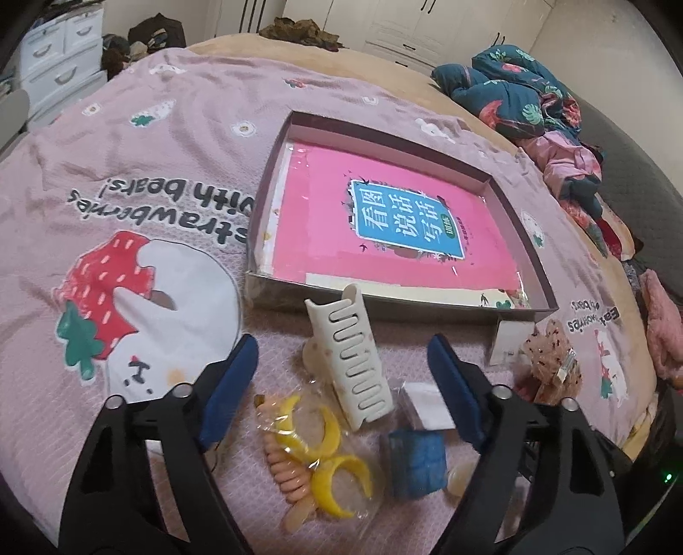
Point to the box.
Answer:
(273, 184)

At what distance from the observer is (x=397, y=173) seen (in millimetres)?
307

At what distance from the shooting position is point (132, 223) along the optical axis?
0.159 metres

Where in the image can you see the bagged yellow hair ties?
(325,453)

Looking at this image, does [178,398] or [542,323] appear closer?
[178,398]

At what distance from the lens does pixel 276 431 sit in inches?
3.96

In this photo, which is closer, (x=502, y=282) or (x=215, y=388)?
(x=215, y=388)

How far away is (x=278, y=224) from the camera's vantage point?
0.680ft

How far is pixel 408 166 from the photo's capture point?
0.321 meters

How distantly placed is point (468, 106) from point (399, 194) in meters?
1.032

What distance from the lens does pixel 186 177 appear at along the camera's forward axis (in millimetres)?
196

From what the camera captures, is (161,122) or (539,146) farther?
(539,146)

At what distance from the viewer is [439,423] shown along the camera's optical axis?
0.119m

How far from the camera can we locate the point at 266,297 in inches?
5.93

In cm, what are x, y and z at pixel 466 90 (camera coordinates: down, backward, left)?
(-81.7, -87.3, -56.5)

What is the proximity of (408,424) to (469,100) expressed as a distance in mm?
1247

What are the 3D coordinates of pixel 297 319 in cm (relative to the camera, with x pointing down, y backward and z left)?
(3.0, -16.7, 2.8)

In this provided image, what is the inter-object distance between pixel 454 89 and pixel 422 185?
1109 millimetres

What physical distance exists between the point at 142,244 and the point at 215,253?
0.061m
